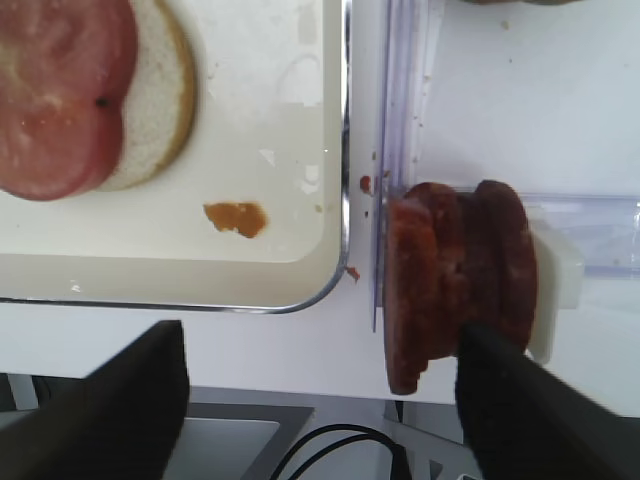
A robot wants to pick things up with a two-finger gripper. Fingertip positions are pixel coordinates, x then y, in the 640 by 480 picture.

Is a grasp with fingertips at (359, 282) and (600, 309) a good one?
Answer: Yes

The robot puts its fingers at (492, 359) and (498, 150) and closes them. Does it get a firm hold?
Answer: Yes

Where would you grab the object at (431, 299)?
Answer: [[363, 248], [602, 285]]

